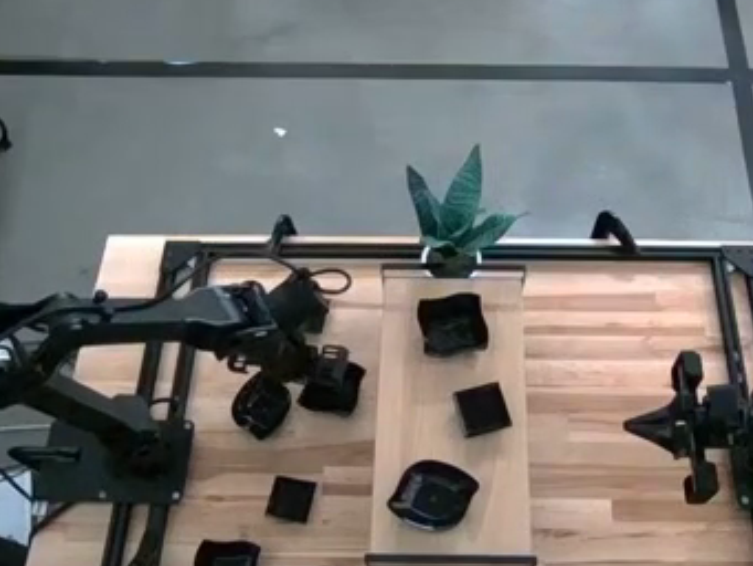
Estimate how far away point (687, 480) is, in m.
0.88
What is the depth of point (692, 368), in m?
0.89
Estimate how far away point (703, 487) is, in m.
0.82
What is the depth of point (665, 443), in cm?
89.0
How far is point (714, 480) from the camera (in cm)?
82.5
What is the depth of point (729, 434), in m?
0.80
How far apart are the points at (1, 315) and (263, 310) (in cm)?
27.9
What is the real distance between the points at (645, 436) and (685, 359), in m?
0.11
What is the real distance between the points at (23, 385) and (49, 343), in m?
0.05
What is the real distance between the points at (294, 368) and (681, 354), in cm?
52.0
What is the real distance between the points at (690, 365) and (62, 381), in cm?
74.6
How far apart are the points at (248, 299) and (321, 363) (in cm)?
14.4
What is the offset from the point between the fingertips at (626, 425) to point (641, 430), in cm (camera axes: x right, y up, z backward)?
1.6, -0.4, 1.2
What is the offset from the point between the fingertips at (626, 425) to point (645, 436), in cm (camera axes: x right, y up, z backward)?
2.5, -1.4, 0.2
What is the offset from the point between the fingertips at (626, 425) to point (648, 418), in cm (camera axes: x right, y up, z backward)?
2.6, 0.9, 0.8
